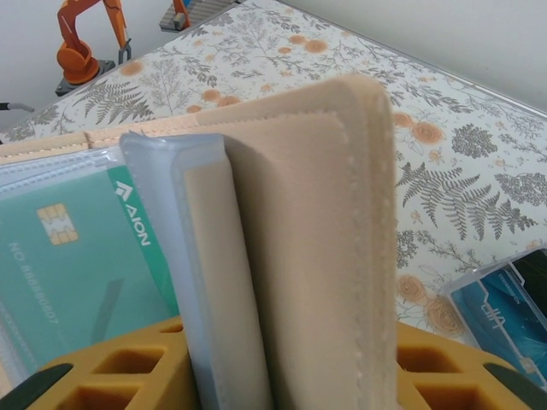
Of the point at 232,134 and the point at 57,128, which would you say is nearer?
the point at 232,134

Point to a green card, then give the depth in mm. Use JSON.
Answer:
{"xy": [77, 248], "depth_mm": 98}

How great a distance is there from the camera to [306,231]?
5.2 centimetres

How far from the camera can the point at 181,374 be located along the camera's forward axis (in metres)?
0.064

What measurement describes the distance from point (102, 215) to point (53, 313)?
36 mm

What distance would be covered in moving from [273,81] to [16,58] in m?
0.433

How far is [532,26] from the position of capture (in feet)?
1.520

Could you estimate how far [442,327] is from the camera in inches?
12.79

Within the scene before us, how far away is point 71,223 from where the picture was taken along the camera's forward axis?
0.316ft

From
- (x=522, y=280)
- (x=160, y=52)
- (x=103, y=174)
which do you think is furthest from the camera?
(x=160, y=52)

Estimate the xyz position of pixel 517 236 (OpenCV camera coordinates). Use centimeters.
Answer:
(27.1, 3.6, 37.1)

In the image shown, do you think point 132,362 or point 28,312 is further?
point 28,312

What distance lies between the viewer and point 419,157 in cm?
44.2

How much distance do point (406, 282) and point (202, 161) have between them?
13.58 inches

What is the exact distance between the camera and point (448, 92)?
1.664 feet

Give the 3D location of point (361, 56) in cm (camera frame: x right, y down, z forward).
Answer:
(14.8, -25.2, 57.3)

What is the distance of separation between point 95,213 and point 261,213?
0.200 ft

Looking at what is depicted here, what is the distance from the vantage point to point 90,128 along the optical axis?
0.521 meters
